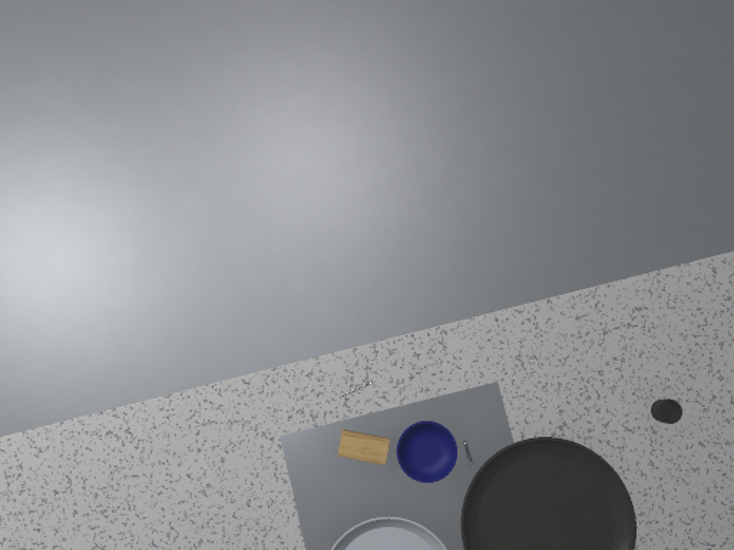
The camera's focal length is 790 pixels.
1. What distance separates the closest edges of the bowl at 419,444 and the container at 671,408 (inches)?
11
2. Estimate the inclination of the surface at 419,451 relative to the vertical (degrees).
89
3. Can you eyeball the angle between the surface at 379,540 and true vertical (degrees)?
90
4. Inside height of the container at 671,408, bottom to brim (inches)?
1
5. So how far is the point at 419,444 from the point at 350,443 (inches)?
4
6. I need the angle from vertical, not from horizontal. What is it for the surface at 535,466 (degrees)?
90
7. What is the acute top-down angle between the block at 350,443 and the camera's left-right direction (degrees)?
11
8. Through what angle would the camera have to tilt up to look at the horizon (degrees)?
82
